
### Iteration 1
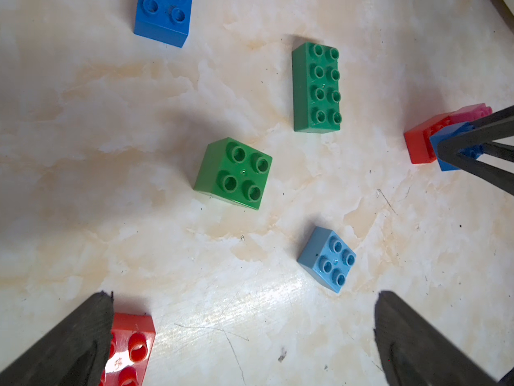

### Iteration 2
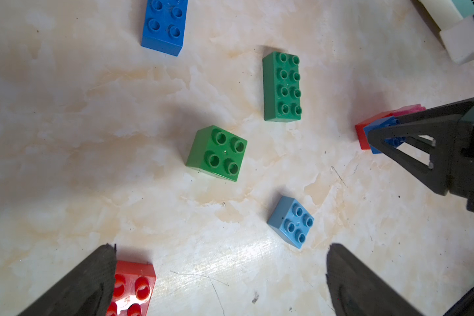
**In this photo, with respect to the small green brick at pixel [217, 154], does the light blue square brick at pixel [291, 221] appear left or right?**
Right

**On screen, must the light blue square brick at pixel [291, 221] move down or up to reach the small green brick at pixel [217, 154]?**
Up

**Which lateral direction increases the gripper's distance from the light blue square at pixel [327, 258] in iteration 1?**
Left

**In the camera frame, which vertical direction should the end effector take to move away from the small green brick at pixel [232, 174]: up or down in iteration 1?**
Down

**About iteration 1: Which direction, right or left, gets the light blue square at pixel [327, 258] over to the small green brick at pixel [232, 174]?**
Left

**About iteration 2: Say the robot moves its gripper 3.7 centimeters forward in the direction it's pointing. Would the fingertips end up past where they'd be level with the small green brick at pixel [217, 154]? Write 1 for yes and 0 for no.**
0

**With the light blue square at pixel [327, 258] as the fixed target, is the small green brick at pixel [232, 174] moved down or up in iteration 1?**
Down

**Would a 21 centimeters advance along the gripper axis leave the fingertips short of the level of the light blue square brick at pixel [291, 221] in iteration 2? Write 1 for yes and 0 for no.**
0

